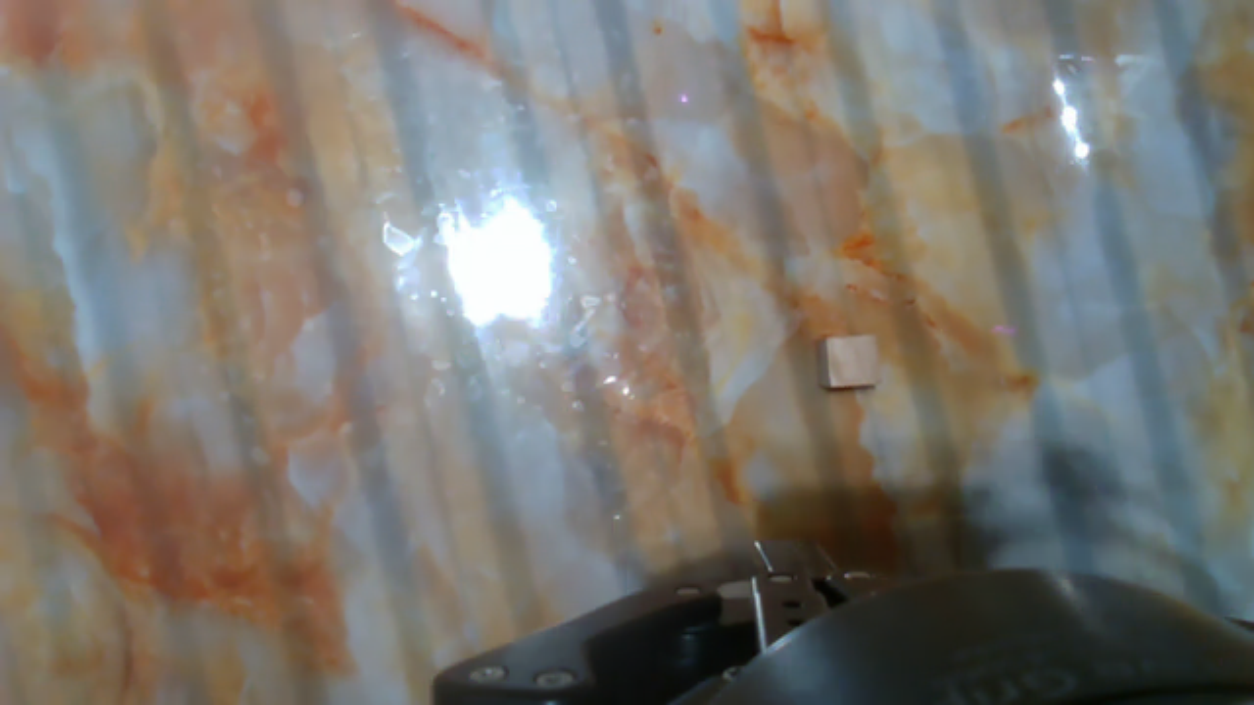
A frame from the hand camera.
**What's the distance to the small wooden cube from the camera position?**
Approximately 34.6 cm

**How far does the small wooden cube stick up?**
Approximately 2.0 cm

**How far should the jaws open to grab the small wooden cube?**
Approximately 2.3 cm

